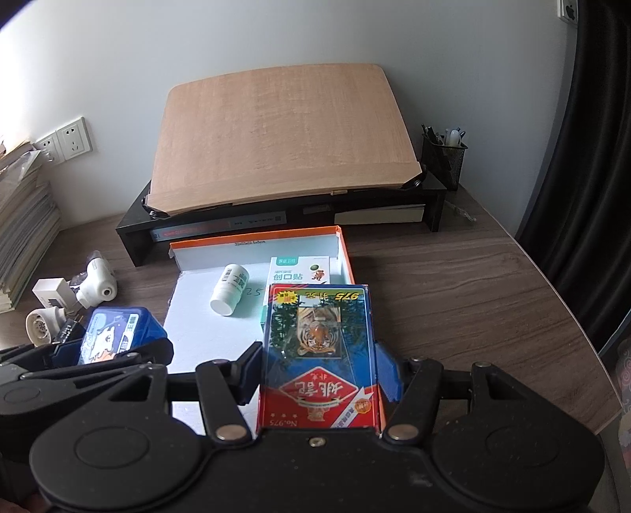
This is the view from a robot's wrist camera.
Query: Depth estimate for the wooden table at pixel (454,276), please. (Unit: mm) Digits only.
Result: 358
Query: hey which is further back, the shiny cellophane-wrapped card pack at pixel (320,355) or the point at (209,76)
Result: point at (209,76)
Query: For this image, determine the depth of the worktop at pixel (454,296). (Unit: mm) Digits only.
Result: 333
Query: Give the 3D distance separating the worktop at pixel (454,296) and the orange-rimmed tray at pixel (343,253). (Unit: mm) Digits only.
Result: 147
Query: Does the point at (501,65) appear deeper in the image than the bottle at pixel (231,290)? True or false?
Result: true
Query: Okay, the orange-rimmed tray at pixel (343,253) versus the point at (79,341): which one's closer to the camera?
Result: point at (79,341)
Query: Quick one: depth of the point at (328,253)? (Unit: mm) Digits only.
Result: 380
